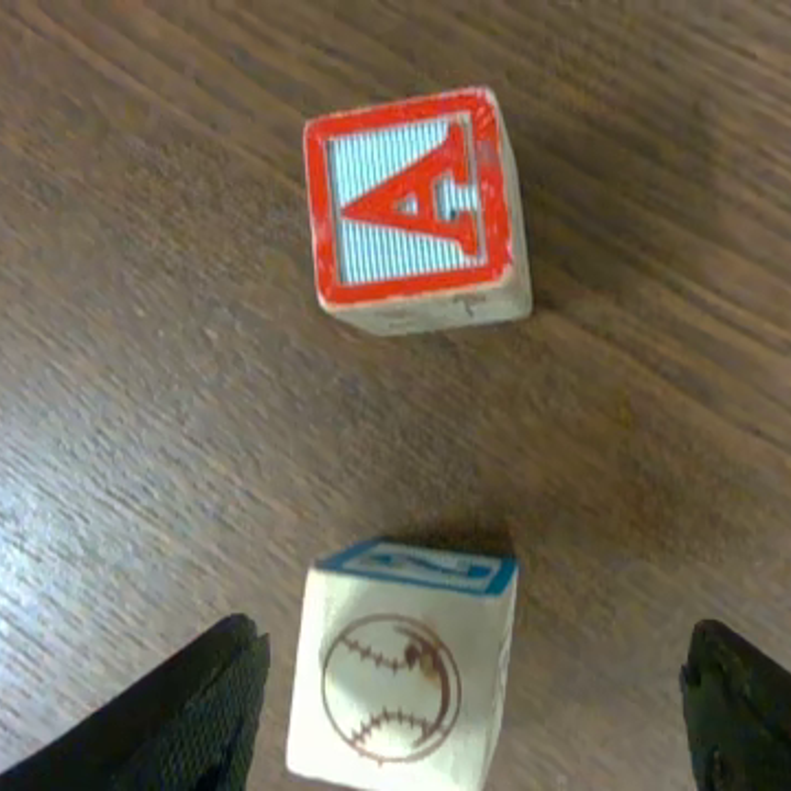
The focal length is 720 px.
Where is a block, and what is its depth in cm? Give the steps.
Location: (405, 607)
Edges: (297, 656), (504, 680)
Apparent size = √((504 - 297)² + (680 - 656)²) = 208 px
Actual size ≈ 3.1 cm
Distance from the camera = focal length × actual size / apparent size = 720 × 3.1 / 208 = 10.7 cm
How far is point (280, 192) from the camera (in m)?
0.144
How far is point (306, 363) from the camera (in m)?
0.141
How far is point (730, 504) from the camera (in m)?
0.126
